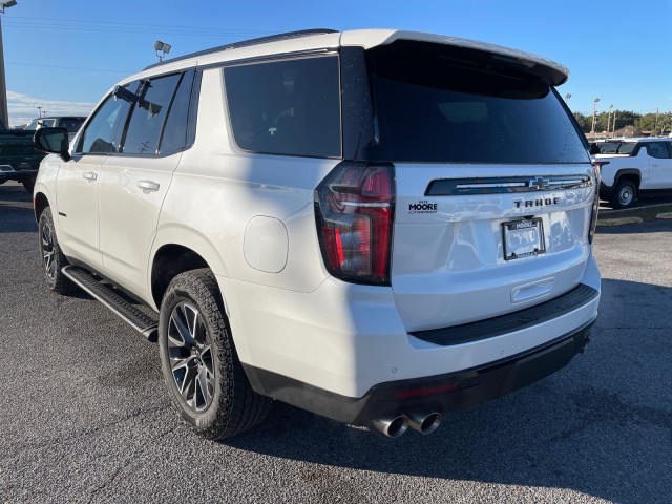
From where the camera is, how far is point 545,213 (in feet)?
8.61

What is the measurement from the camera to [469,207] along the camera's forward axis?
224 cm

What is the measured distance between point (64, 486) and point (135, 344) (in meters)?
1.69

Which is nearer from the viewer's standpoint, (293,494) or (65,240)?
(293,494)

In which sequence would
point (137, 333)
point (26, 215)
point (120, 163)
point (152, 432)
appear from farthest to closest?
point (26, 215) > point (137, 333) > point (120, 163) > point (152, 432)

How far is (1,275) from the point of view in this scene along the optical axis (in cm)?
605

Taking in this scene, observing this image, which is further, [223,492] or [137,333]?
[137,333]

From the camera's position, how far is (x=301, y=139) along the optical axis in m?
2.34

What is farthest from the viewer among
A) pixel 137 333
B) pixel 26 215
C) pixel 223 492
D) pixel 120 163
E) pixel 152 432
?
pixel 26 215

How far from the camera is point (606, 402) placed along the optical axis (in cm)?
337

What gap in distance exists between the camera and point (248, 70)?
2730 millimetres

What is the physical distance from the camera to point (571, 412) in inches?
128

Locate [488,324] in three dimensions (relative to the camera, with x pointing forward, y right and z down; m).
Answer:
(2.37, 0.66, 0.31)

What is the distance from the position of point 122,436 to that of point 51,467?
1.19 feet

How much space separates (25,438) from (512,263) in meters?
2.58

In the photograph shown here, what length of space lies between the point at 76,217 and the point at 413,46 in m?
3.15

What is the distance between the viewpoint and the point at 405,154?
2152 millimetres

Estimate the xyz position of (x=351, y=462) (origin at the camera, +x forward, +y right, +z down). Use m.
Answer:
(2.71, 0.07, 1.03)

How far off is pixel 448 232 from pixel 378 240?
0.33 m

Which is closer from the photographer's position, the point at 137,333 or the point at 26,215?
the point at 137,333

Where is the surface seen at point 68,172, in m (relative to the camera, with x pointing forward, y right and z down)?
(4.41, -2.14, -0.63)

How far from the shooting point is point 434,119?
2.33 m

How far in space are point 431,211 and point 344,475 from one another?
1339 mm
